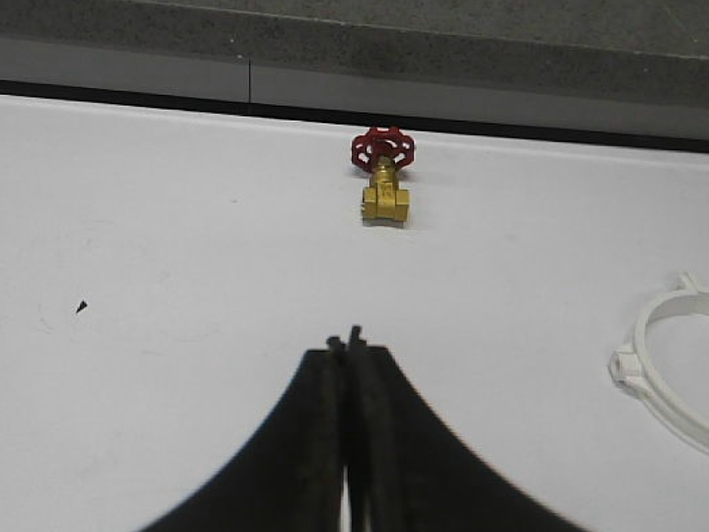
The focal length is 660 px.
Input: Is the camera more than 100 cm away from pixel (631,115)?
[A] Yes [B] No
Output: B
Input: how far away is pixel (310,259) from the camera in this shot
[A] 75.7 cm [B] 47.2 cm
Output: B
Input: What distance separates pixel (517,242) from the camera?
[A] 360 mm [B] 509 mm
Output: B
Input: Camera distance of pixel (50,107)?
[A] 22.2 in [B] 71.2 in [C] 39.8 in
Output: A
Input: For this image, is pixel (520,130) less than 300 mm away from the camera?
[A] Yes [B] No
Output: B
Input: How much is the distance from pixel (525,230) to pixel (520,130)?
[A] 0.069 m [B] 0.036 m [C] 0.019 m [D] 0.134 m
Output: D
